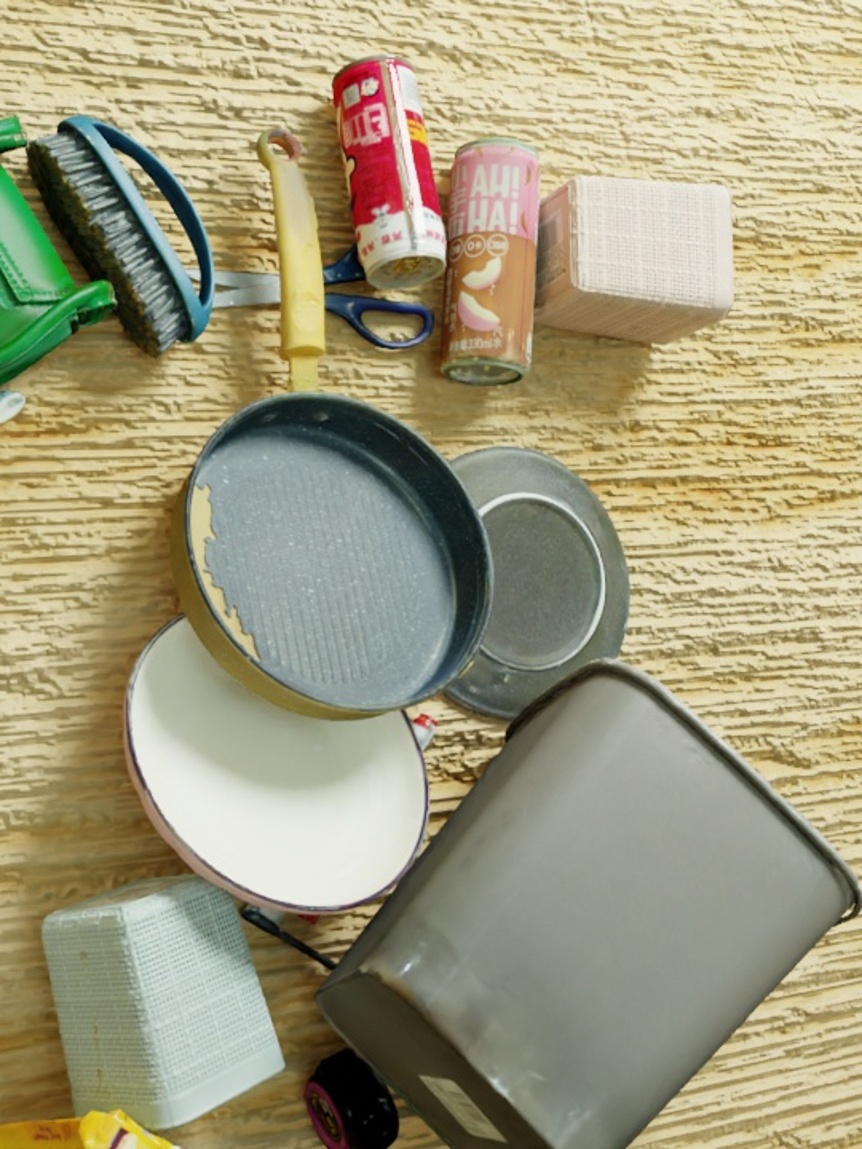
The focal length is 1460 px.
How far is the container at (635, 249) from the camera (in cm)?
95.2
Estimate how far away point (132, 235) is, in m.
0.82
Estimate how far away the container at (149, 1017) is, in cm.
78.2
